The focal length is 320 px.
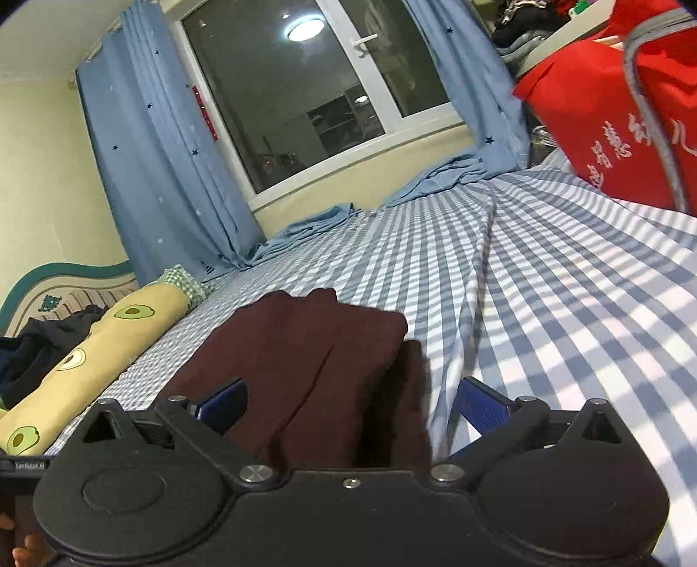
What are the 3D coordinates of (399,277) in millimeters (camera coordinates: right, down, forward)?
(73, -36, 497)

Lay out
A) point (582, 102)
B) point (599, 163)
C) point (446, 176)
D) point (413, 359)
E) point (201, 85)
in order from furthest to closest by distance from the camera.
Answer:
point (201, 85) → point (446, 176) → point (599, 163) → point (582, 102) → point (413, 359)

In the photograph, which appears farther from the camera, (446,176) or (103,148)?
(103,148)

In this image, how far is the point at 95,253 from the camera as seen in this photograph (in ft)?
4.828

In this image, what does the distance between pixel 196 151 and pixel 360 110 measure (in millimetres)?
832

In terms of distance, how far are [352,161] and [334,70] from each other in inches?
20.78

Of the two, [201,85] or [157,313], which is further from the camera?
[201,85]

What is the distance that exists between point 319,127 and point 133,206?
1.215 meters

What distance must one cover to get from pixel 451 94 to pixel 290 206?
92.3 centimetres

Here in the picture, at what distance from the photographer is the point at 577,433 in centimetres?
6.2

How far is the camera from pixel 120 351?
785 mm

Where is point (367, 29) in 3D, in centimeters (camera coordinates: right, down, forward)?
(7.6, -134.8, 120.0)

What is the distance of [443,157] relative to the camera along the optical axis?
1327 mm

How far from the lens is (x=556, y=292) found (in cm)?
26.8

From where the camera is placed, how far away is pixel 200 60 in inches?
54.40

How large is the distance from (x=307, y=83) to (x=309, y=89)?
1.43 inches

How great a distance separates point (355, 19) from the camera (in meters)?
1.183

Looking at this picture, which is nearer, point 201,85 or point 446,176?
point 446,176

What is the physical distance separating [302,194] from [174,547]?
5.287ft

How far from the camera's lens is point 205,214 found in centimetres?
144.4

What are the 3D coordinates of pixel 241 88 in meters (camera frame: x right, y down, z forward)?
(-0.613, -1.173, 1.448)

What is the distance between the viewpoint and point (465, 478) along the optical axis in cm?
5.3

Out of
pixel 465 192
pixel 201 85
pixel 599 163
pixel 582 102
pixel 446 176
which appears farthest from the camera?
pixel 201 85
